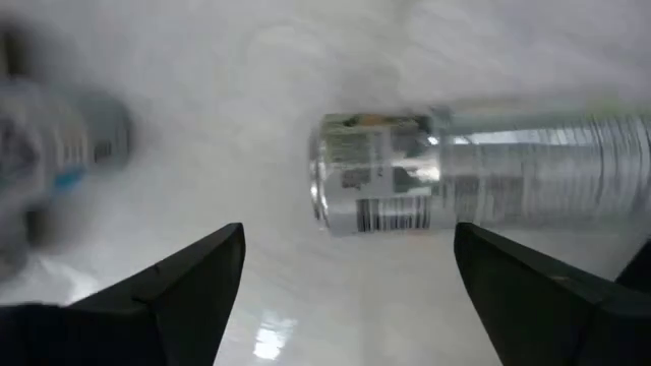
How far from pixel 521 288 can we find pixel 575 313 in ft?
0.048

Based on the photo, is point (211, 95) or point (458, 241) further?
point (211, 95)

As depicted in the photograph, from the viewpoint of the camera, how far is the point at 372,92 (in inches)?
6.80

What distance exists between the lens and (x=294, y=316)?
215 mm

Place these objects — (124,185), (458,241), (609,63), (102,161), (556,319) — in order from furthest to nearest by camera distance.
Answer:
(124,185) > (102,161) > (609,63) > (458,241) > (556,319)

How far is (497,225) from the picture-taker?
0.142 metres

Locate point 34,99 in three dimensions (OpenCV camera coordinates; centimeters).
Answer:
(-14.2, -4.1, 16.0)

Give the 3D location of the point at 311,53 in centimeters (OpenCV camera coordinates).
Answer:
(-0.6, -6.8, 17.3)

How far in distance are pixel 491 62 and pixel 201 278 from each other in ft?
0.528

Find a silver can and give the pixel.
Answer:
(407, 173)

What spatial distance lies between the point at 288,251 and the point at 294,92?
95mm

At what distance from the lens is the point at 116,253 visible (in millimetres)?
225

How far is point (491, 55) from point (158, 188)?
203 millimetres

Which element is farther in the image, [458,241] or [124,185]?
[124,185]

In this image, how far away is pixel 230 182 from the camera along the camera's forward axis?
0.651 feet

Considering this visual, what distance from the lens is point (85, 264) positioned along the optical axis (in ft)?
0.760

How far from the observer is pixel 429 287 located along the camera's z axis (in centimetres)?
19.5

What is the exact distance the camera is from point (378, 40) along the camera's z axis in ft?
0.545
